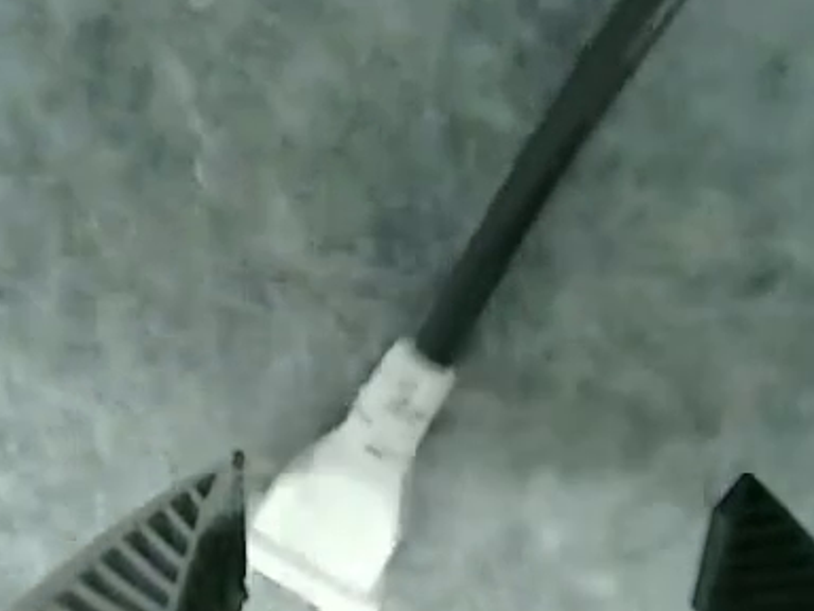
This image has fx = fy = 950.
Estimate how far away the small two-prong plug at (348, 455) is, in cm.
13.7
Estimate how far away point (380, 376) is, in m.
0.134
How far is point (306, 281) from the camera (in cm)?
13.7
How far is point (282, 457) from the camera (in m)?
0.148
